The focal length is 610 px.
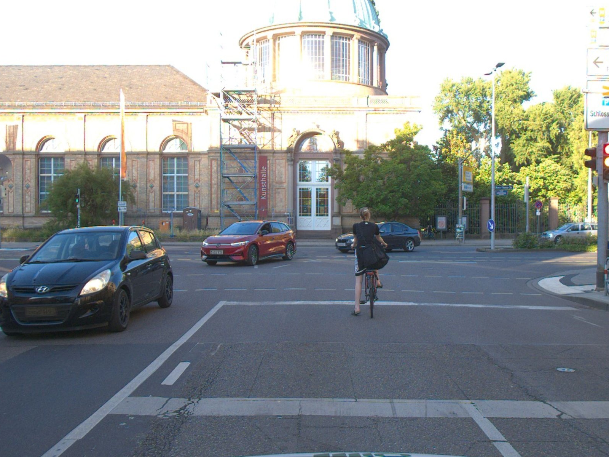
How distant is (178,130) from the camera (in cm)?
4885

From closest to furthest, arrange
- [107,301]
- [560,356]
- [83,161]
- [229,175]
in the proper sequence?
[560,356]
[107,301]
[229,175]
[83,161]

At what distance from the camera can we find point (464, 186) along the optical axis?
42.0m

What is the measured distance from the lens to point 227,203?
45648 mm

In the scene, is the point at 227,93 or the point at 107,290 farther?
the point at 227,93

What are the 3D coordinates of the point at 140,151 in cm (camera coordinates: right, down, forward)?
(-1293, -576, 4897)

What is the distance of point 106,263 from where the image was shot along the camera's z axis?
9.31m

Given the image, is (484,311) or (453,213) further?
(453,213)

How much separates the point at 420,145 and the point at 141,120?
2195 cm

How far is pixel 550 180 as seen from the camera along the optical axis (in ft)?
197

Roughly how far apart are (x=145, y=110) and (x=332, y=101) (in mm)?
14706

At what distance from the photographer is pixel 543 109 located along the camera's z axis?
2889 inches

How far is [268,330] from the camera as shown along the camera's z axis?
8.81m

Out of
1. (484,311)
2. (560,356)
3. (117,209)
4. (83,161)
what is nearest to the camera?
(560,356)

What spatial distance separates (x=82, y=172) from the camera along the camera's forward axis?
43.9 m

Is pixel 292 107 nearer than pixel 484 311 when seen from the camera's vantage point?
No

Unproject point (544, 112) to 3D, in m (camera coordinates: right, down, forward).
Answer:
(28.75, -13.20, 72.60)

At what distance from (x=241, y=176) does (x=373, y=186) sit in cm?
994

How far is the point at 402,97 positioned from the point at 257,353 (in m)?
42.4

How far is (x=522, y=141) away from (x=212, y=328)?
72150 millimetres

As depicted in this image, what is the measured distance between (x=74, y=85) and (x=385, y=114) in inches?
1055

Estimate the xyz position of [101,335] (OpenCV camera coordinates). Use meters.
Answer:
(-2.81, 1.41, 8.64)

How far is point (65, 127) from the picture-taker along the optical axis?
49446 millimetres
